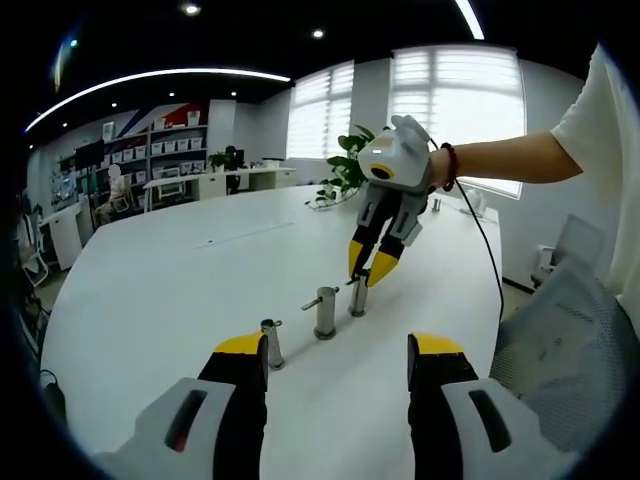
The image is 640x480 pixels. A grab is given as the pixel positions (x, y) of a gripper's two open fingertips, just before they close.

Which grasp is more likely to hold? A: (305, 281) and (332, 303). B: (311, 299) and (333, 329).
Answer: B

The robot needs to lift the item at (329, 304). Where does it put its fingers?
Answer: [[309, 301], [340, 326]]

